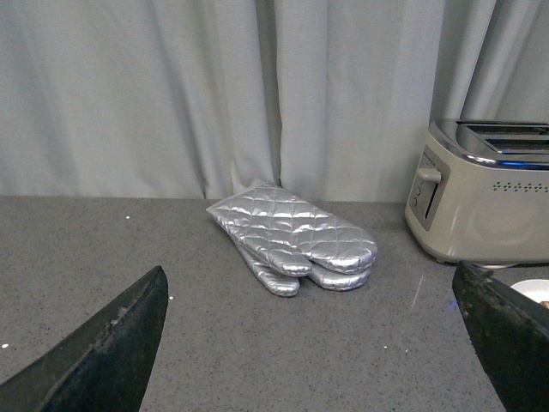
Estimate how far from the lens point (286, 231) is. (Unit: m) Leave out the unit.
0.554
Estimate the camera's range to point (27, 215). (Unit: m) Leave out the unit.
0.629
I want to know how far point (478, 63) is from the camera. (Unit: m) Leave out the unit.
0.566
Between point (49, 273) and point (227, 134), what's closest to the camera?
point (49, 273)
